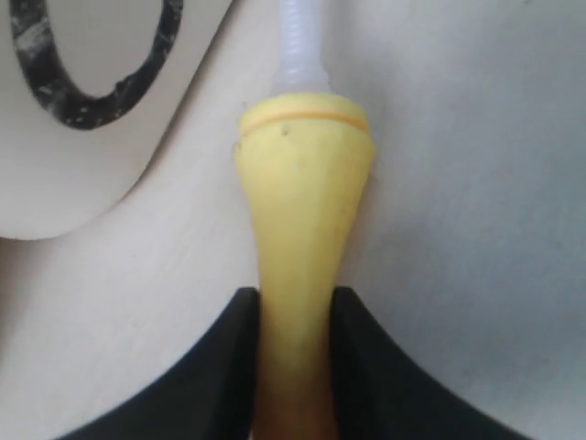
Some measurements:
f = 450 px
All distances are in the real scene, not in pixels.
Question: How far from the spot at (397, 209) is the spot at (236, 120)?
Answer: The distance is about 67 millimeters.

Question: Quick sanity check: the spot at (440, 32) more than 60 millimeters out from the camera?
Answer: Yes.

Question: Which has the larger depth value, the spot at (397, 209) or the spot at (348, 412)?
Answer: The spot at (397, 209) is further away.

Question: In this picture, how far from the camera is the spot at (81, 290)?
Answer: It's 162 millimeters away.

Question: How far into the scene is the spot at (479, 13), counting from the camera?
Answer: Roughly 150 millimeters from the viewpoint.

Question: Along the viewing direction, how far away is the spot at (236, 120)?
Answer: Looks like 165 millimeters.

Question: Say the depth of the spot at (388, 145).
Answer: Estimated at 147 millimeters.

